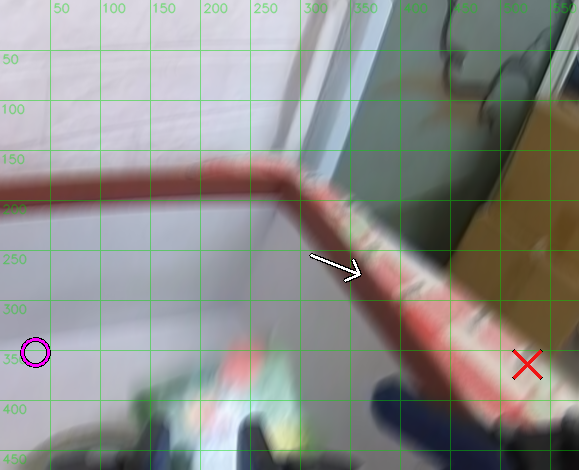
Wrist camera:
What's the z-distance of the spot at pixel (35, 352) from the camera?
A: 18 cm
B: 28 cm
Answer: B
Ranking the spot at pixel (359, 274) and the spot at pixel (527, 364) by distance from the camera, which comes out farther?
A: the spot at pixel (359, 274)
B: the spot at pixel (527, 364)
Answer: B
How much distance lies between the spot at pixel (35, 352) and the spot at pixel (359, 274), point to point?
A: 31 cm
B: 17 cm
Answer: B
